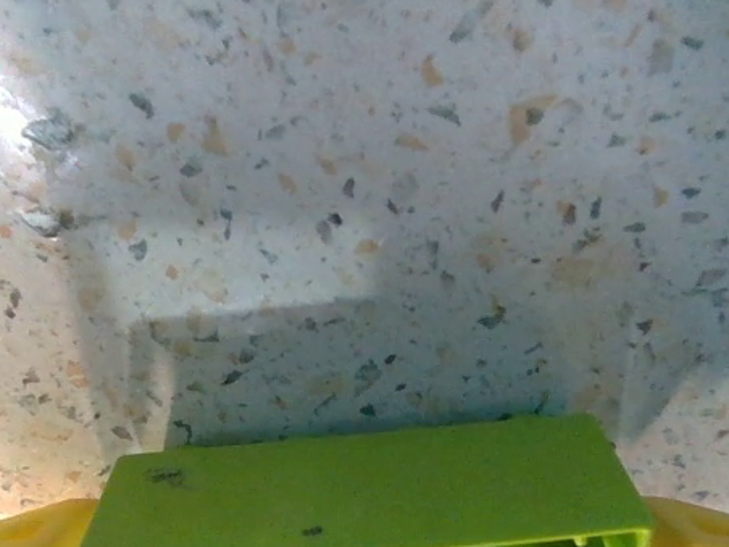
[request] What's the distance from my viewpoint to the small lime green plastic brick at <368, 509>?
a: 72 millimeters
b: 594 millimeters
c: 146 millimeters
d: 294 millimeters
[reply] a
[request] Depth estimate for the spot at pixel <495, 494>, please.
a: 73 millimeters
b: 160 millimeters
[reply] a
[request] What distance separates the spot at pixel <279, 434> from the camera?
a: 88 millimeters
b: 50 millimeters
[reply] a
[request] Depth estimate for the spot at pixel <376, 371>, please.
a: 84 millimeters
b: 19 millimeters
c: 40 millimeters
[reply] a
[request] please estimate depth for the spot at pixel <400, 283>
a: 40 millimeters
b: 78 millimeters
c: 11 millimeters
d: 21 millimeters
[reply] b
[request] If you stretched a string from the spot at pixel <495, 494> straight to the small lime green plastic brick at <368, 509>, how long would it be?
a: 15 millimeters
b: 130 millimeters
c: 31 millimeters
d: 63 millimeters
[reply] a
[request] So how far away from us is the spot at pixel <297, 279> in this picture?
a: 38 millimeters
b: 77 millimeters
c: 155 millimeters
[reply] b
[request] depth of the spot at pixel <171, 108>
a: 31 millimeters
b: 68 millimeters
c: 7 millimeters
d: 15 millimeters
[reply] b
